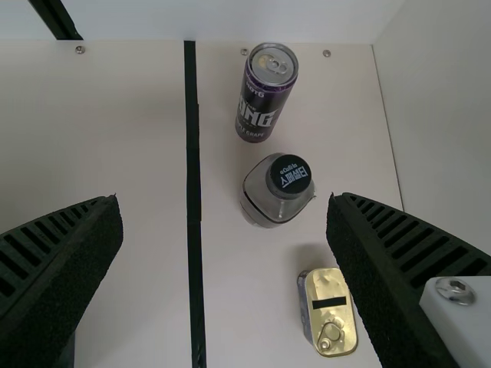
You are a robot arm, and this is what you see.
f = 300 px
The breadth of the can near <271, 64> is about 5.5 centimeters.
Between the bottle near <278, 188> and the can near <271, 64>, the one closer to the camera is the bottle.
